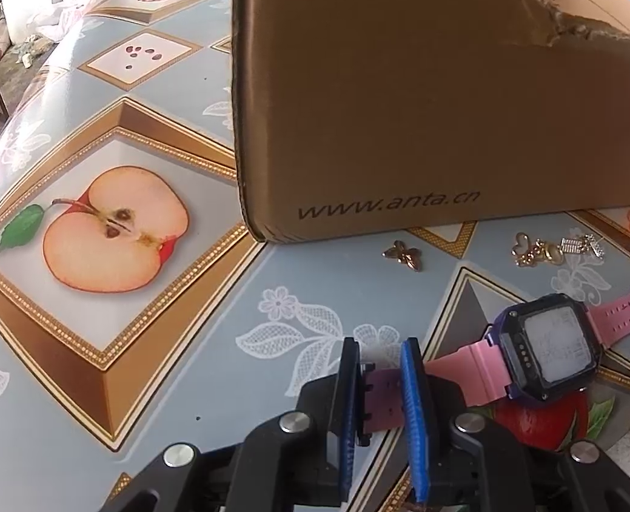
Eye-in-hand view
1. Which is further into the scene, the pink-strapped digital watch located at [547, 347] or the small butterfly charm located at [402, 255]?
the small butterfly charm
2. Distance from the spot at [210, 87] to the pink-strapped digital watch located at [547, 347] (centimetres)?
21.6 centimeters
3. Ranking the spot at [539, 457] and the patterned table located at [128, 340] by distance from the camera, which comes out farther?
the patterned table located at [128, 340]
